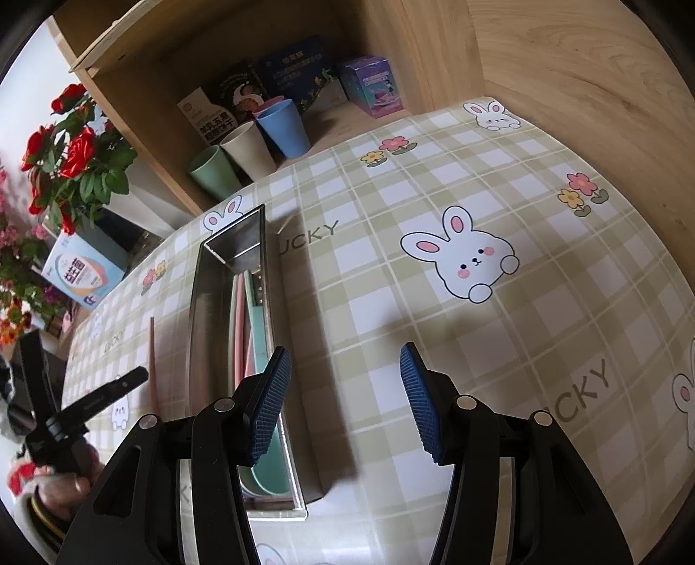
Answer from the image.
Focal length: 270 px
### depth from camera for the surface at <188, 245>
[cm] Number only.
37.6

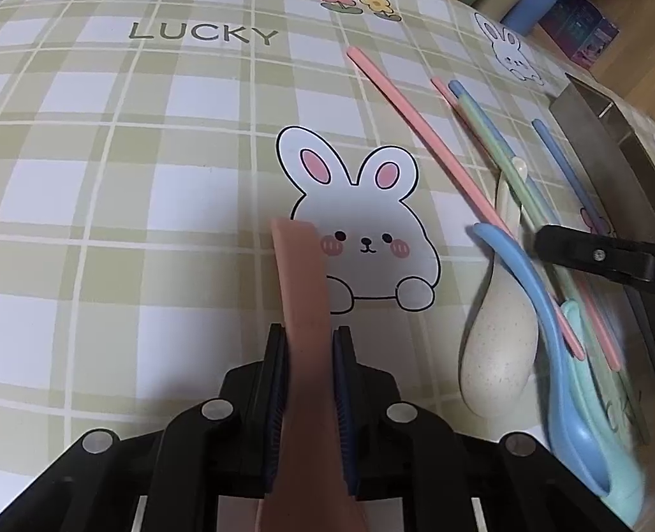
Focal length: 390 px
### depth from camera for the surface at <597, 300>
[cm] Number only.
20.4

